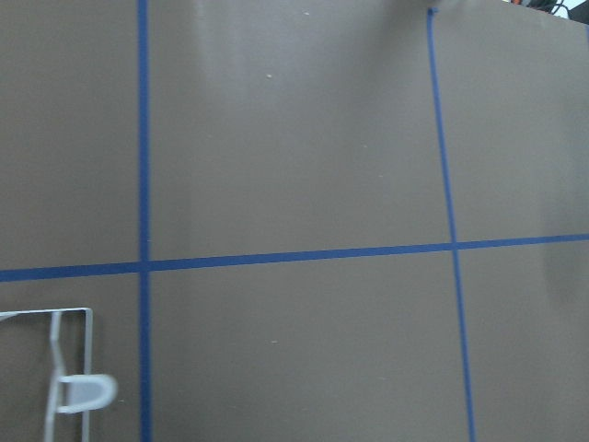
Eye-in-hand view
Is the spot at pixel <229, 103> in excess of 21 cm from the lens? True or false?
true
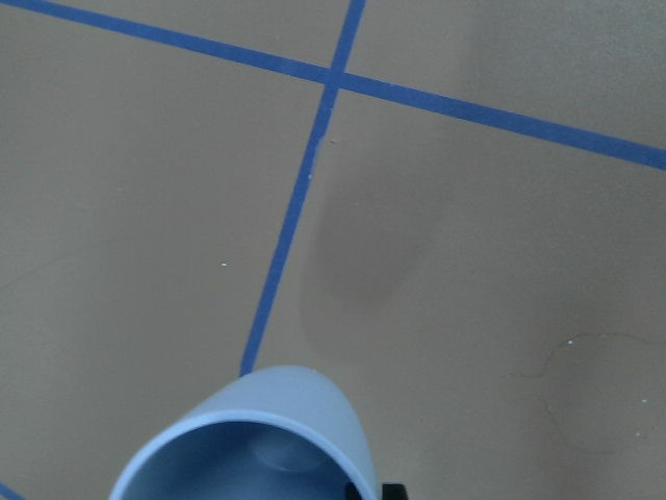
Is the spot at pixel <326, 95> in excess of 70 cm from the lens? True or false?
false
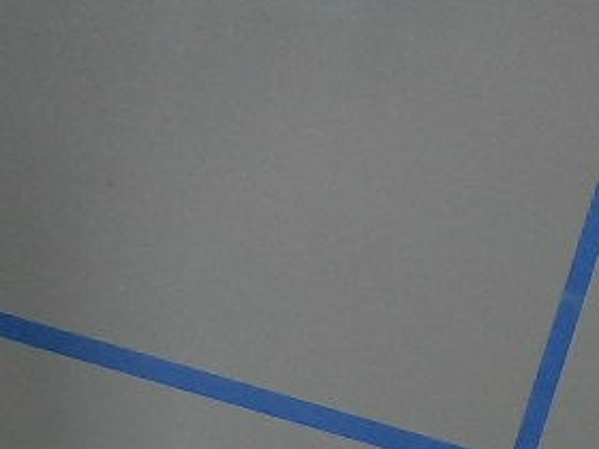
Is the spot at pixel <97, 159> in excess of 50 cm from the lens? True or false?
false
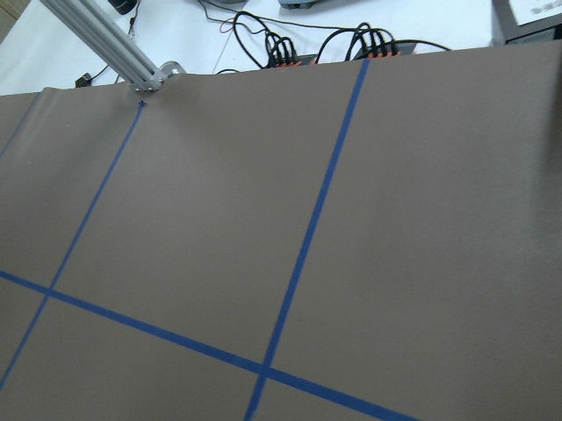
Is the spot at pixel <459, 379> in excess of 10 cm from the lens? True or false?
true
